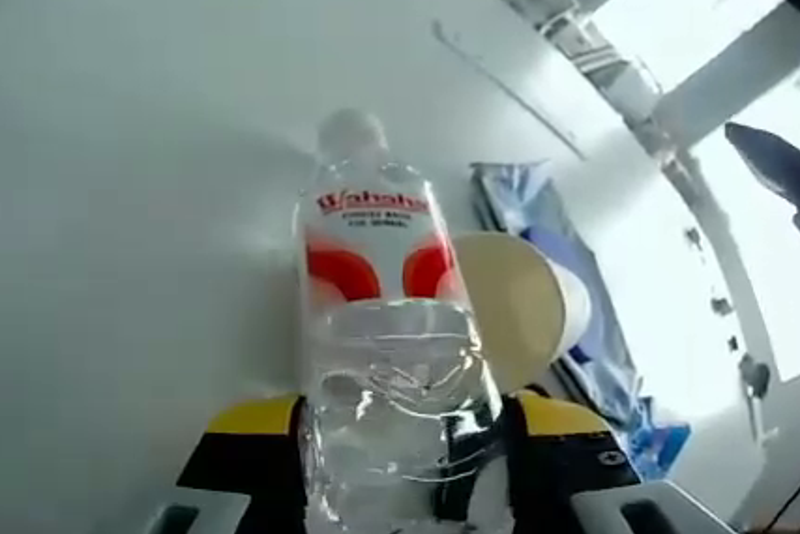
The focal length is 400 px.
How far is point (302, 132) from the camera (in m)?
0.206
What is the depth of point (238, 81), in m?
0.195
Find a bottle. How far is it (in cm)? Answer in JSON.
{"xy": [401, 416], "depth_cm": 9.2}
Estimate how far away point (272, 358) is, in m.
0.137
